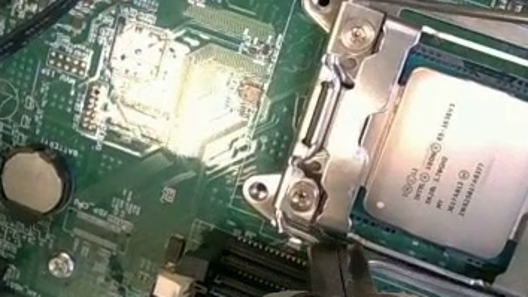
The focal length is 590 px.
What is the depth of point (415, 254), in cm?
16.0
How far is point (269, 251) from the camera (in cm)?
17.0
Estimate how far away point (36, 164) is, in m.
0.17
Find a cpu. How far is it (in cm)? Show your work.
Pixel: (464, 158)
Edges: (425, 240), (484, 85)
Apparent span = sqrt((484 - 425)^2 + (240 - 85)^2) = 166 px
Real span ≈ 4.3 cm
Depth = focal length * real span / apparent span = 590 * 4.3 / 166 = 15.3 cm
